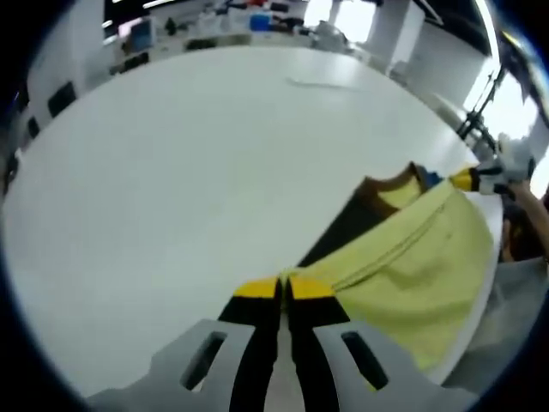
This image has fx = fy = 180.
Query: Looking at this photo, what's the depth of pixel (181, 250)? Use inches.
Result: 5.0 inches.
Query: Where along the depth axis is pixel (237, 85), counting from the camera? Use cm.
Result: 30.7 centimetres.
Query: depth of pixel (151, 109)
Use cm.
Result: 23.9 centimetres.
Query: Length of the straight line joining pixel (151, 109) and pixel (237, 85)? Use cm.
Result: 17.5 centimetres.
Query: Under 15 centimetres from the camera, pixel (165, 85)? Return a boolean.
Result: False
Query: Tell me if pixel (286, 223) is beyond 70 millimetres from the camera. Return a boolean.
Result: True
